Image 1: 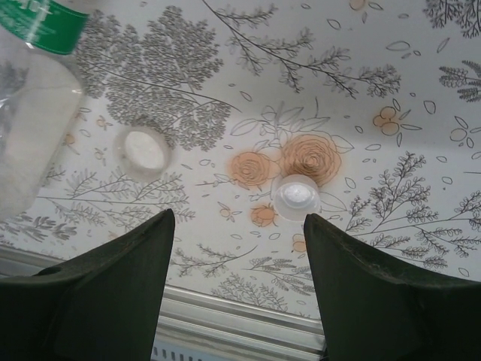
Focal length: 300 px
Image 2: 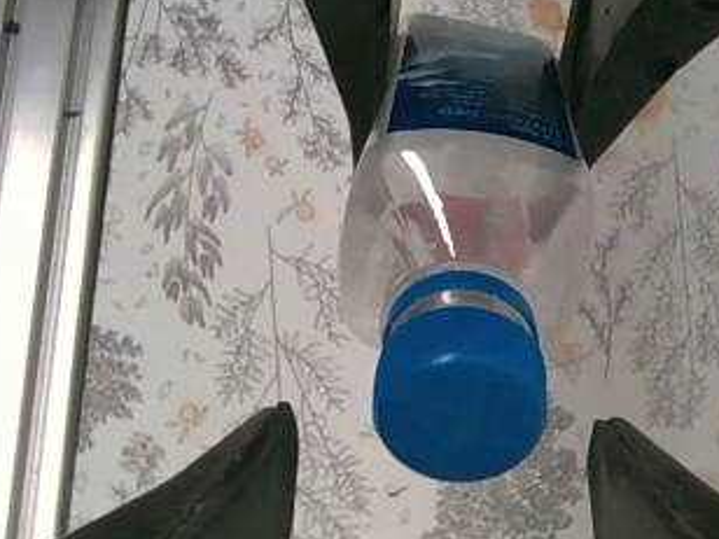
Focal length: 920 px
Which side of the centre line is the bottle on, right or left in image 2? right
